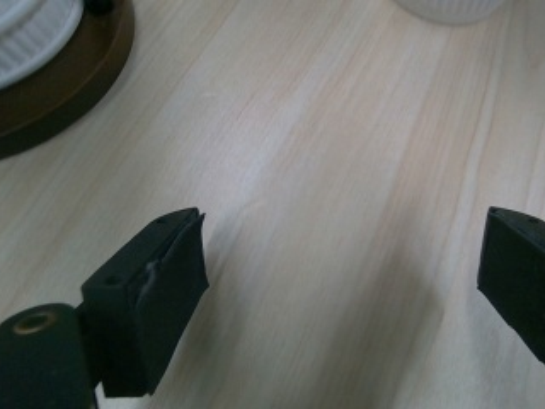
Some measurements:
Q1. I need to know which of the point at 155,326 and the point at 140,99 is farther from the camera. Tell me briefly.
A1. The farther one is the point at 140,99.

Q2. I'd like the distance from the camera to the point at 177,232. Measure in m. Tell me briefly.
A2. Its depth is about 0.083 meters.

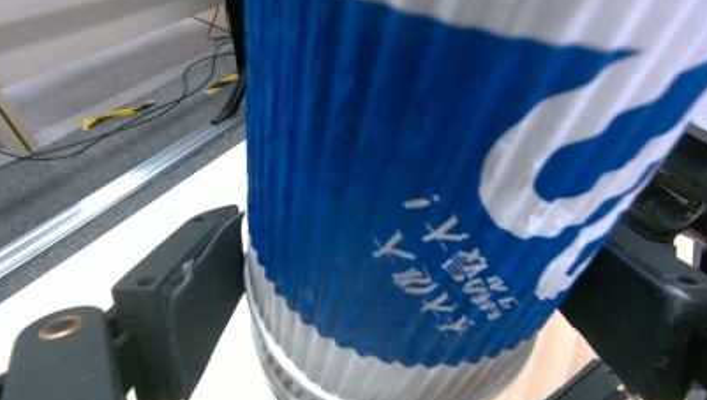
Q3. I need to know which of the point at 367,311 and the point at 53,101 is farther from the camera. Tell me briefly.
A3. The farther one is the point at 53,101.

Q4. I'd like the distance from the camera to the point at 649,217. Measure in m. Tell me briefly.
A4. Its depth is about 0.140 meters.

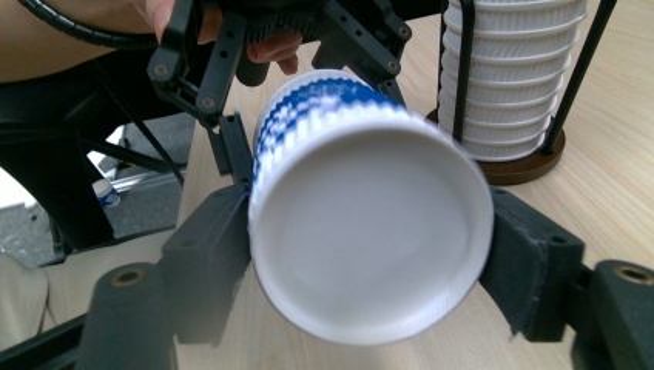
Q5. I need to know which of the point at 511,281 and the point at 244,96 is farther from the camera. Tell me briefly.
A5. The farther one is the point at 244,96.

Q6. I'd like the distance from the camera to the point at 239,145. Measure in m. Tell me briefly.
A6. Its depth is about 0.138 meters.

